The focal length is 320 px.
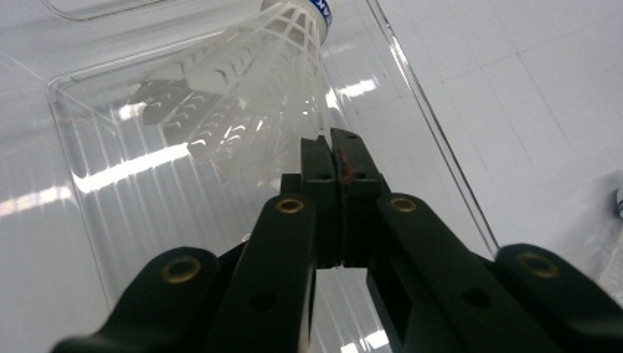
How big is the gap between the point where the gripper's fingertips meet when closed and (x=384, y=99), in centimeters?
10.5

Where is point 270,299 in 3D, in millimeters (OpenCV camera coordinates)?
(-7, 21, 54)

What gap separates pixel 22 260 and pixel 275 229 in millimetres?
166

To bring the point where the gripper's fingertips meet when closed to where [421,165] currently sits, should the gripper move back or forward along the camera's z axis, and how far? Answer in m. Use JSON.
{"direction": "forward", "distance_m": 0.081}

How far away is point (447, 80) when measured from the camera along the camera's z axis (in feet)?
0.663

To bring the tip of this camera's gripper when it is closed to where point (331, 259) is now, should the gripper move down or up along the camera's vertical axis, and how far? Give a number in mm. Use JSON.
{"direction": "down", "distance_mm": 28}

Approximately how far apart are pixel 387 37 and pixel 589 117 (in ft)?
0.471

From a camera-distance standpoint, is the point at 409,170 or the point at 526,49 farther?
the point at 526,49

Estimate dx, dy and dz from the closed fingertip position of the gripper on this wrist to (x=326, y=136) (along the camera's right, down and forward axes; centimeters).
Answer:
(0.1, -1.1, 1.2)

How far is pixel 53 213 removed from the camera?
16.4 centimetres

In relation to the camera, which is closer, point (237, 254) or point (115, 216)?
point (237, 254)

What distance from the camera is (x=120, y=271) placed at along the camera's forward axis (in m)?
0.162

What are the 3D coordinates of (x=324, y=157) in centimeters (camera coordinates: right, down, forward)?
(0.4, -0.6, 10.2)

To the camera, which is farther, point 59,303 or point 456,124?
point 456,124

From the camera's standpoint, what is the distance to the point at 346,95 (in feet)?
0.631

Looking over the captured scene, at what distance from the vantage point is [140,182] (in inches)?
6.75

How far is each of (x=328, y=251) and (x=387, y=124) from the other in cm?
12.3

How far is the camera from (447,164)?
19.1 cm

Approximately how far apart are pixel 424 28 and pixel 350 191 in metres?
0.170

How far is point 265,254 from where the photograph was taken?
2.47 inches

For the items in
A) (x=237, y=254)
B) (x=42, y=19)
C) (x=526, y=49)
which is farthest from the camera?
(x=526, y=49)

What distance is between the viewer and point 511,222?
18.9 cm

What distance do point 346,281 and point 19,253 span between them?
167 mm

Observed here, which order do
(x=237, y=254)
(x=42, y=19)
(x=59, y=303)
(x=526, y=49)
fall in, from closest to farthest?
(x=237, y=254), (x=59, y=303), (x=42, y=19), (x=526, y=49)

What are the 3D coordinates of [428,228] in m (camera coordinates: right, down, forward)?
(0.026, 0.011, 0.071)

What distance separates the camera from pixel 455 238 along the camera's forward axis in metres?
0.067

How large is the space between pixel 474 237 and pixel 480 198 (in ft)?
0.076
